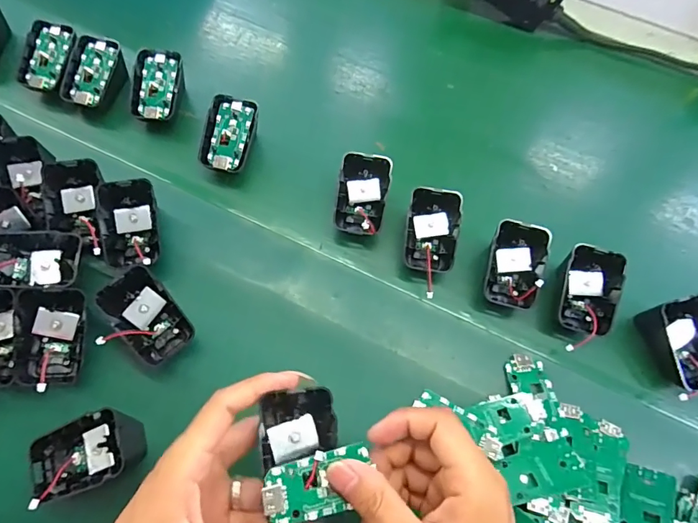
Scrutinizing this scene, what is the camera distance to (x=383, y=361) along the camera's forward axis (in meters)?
0.349

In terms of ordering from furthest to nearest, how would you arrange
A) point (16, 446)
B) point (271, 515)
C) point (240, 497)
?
point (16, 446) > point (240, 497) > point (271, 515)

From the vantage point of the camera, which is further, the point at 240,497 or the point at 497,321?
the point at 497,321

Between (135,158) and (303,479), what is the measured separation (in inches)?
12.73

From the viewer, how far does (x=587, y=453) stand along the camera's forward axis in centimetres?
31.3

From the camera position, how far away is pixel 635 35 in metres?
0.544

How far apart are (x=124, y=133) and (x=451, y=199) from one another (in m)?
0.325

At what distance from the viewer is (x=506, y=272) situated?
37.2 centimetres

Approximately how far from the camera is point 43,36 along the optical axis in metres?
0.423

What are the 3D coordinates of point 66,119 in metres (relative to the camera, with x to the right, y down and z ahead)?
(-0.283, -0.142, 0.430)

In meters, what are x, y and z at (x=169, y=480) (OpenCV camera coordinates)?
(-0.090, 0.111, 0.218)

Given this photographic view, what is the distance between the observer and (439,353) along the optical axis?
0.348 meters

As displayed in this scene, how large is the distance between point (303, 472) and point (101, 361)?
18.5cm

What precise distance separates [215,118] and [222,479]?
0.300 metres

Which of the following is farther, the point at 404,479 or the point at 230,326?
the point at 230,326

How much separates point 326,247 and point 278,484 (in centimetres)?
20.7

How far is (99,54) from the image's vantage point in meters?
0.419

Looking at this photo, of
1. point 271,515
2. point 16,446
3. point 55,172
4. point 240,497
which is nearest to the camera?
point 271,515

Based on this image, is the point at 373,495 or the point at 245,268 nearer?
the point at 373,495

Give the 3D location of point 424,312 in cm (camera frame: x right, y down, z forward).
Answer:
(6.1, 4.2, 35.8)

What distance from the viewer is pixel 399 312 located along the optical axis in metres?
0.353

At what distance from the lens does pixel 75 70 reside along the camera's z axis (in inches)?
16.35

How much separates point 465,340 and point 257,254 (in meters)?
0.187
